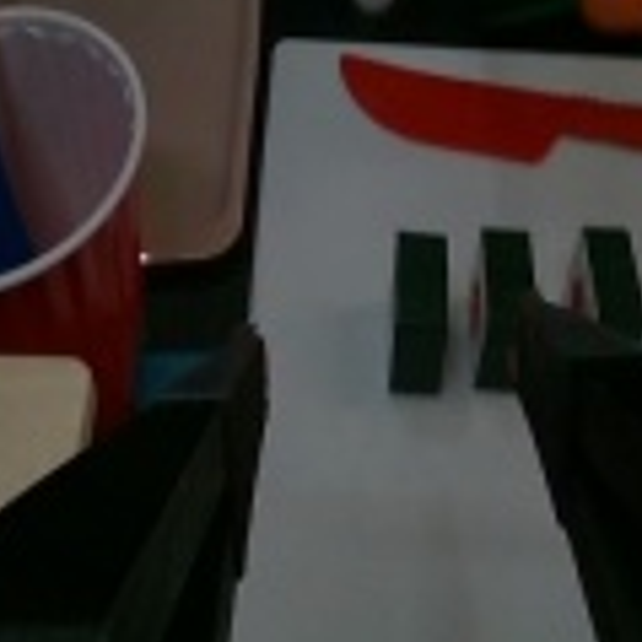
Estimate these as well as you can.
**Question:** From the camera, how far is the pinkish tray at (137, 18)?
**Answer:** approx. 44.4 cm

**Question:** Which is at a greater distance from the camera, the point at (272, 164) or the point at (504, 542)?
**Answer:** the point at (272, 164)

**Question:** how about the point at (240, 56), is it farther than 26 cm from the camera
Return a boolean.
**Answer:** true

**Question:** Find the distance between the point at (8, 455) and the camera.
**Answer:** approx. 21.4 cm

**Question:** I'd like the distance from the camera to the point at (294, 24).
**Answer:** approx. 44.3 cm

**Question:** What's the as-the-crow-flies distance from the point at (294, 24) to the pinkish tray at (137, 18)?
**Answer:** approx. 8.2 cm

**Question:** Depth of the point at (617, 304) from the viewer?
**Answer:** approx. 32.2 cm

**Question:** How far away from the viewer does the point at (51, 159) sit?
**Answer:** approx. 32.0 cm

